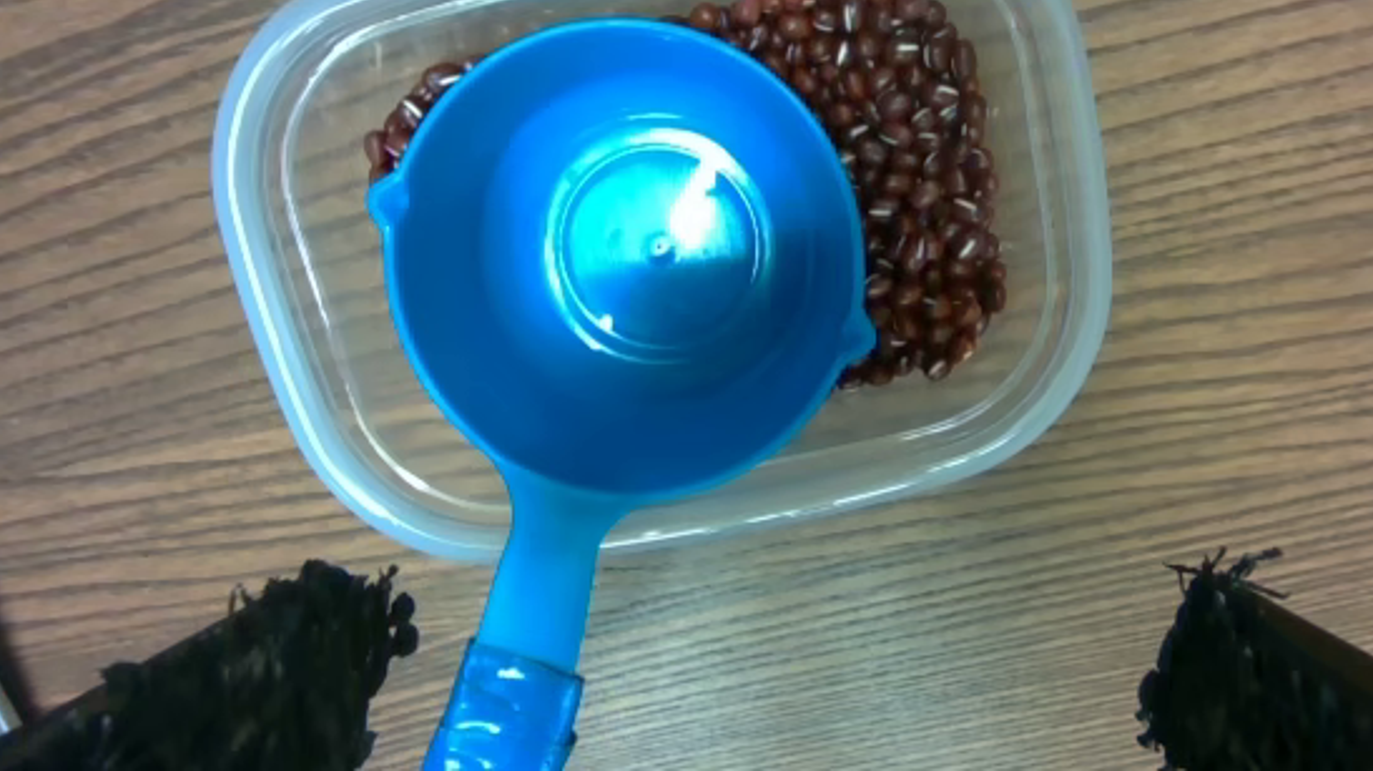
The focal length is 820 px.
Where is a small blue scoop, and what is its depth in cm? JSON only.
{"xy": [616, 209], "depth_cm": 18.1}
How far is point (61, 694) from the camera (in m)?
0.248
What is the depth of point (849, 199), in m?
0.143
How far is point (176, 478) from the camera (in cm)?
23.3
